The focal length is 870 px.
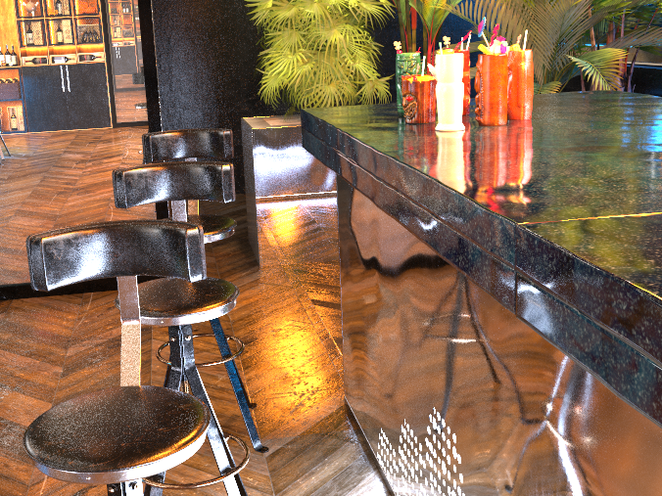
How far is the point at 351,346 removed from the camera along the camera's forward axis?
3.22 metres

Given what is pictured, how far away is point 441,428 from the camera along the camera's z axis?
2165mm

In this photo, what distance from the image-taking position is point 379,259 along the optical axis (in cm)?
266

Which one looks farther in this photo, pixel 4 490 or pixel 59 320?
pixel 59 320

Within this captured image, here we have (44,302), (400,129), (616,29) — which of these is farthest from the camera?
(616,29)

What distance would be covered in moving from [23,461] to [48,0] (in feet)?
8.73

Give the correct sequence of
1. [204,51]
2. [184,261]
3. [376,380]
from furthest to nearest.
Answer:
1. [204,51]
2. [376,380]
3. [184,261]

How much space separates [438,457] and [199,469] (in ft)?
3.53

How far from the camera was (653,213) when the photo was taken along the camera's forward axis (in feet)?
4.33

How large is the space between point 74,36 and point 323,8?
140 cm

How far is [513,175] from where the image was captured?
167 cm

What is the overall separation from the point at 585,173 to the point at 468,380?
535 millimetres

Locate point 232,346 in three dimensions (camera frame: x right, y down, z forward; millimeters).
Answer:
(-466, 468, 4103)

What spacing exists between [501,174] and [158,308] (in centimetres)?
91

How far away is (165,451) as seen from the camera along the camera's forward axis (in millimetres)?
1411

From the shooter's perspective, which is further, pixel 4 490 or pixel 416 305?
pixel 4 490

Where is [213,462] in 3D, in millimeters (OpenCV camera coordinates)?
(-407, 745, 3022)

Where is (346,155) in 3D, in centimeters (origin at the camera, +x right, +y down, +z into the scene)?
(4, -26, 244)

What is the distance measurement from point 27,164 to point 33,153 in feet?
0.25

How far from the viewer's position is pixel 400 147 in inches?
83.3

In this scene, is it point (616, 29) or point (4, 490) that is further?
point (616, 29)

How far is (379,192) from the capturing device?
2.09m

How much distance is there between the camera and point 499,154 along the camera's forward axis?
1.94m
